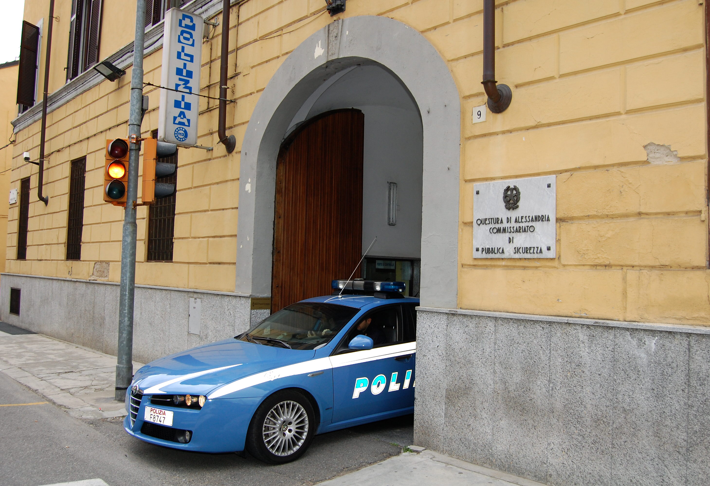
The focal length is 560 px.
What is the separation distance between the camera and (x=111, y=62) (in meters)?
12.7

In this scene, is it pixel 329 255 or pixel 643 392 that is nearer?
pixel 643 392

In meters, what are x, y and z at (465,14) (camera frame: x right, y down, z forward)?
(1.14, -2.36, 5.80)

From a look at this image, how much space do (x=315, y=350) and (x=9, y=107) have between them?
85.2ft

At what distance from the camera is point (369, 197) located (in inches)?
404

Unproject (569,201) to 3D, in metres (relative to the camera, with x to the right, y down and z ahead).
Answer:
(1.87, -0.36, 4.88)

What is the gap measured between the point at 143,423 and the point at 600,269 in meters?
4.19

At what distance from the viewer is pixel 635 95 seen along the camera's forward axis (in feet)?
15.0

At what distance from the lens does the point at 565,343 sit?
184 inches

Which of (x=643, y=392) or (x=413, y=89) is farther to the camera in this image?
(x=413, y=89)

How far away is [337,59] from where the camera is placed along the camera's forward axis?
725 cm

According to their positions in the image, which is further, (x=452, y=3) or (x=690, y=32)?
(x=452, y=3)

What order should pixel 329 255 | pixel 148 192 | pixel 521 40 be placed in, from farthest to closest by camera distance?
pixel 329 255, pixel 148 192, pixel 521 40

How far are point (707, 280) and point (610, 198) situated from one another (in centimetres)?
96

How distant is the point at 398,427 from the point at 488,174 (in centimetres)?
309

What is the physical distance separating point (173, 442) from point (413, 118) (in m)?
8.10

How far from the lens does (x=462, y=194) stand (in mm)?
5641

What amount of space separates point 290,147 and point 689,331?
20.5ft

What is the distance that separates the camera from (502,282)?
17.2 ft

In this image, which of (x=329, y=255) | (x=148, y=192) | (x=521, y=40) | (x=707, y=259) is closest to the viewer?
(x=707, y=259)

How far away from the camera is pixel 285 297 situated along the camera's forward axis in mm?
8688

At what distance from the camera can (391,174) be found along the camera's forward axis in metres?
10.7

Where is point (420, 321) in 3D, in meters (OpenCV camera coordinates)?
(0.67, 0.81, 5.76)
